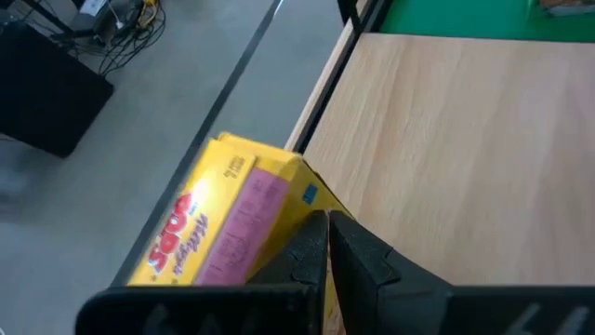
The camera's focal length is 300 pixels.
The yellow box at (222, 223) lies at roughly 8.6 cm from the camera.
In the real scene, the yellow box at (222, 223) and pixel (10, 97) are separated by 219.9 cm, point to point.
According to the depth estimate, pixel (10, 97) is 160.6 cm from the camera.
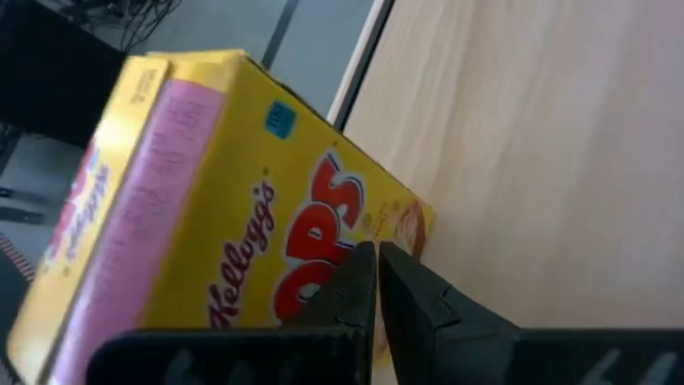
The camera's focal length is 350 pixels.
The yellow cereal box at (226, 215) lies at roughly 6.7 cm from the camera.
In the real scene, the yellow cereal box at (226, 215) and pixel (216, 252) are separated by 0.7 cm, point to point.
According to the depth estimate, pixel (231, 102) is 6.3 cm from the camera.
